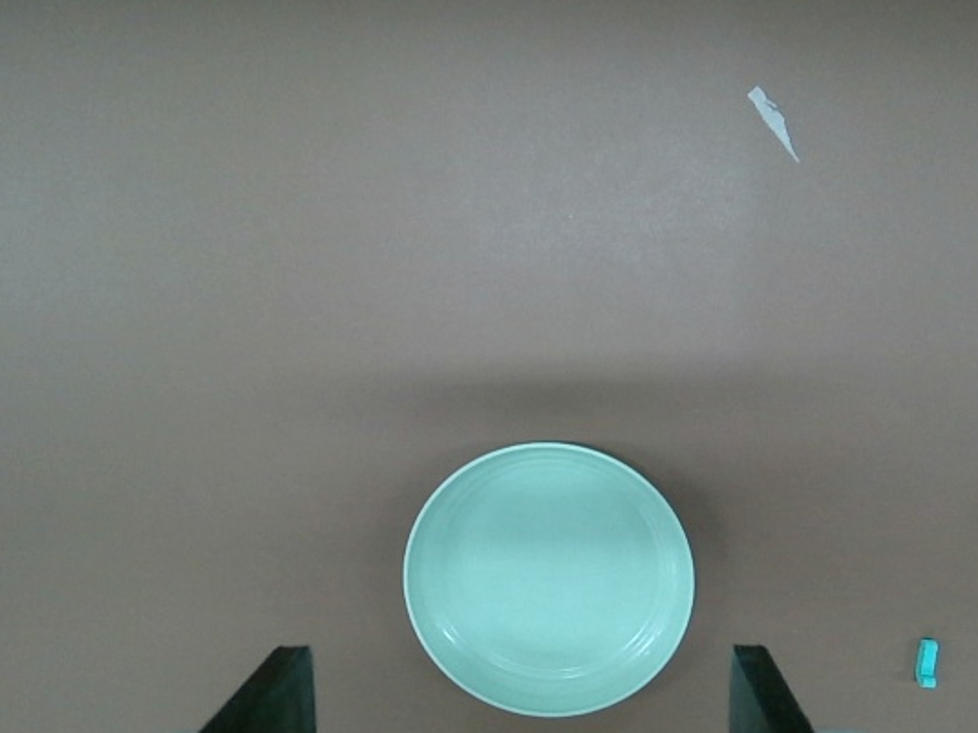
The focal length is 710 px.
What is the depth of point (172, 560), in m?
0.52
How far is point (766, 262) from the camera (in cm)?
46.5
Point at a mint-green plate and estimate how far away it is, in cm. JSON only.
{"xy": [549, 563], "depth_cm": 49.9}
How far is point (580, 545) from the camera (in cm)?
49.6
